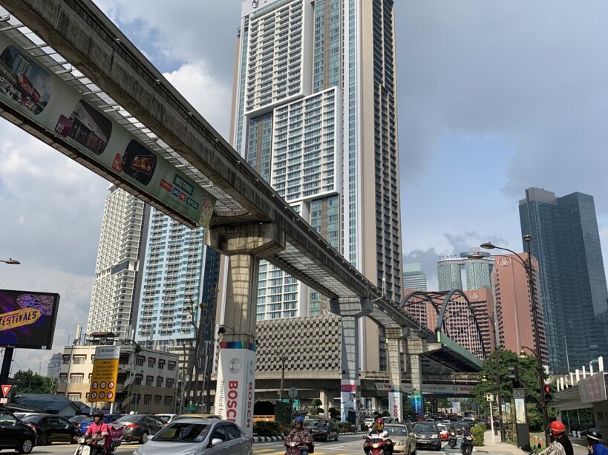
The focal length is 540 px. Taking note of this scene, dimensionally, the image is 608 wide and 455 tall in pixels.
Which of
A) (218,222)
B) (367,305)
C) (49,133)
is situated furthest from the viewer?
(367,305)

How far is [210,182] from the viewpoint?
1097 inches

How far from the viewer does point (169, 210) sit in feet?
85.7

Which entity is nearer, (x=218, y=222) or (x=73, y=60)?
(x=73, y=60)

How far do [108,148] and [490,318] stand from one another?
35579 millimetres

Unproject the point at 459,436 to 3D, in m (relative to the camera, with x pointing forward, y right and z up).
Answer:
(48.72, 13.85, -18.67)

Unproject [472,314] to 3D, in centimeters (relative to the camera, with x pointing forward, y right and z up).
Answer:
(5952, 1851, -952)

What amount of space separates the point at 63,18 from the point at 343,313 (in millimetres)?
47519

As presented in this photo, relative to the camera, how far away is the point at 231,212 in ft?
107

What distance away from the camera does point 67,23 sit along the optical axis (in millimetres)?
16763

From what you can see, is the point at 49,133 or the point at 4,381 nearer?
the point at 49,133

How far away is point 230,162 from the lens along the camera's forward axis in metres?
27.6

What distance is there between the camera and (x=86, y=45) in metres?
17.6

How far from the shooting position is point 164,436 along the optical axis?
517 inches

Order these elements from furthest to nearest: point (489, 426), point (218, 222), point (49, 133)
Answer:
1. point (489, 426)
2. point (218, 222)
3. point (49, 133)

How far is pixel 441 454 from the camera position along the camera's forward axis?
29.8m

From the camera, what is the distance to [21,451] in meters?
19.5

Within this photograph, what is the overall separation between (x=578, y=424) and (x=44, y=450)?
6539 centimetres

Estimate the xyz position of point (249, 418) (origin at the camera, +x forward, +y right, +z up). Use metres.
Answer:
(30.73, -3.10, -10.75)

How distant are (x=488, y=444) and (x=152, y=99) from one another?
3490 centimetres

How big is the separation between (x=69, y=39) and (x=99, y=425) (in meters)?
11.6

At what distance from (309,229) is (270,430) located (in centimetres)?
1494

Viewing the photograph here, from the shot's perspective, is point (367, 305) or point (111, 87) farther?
point (367, 305)
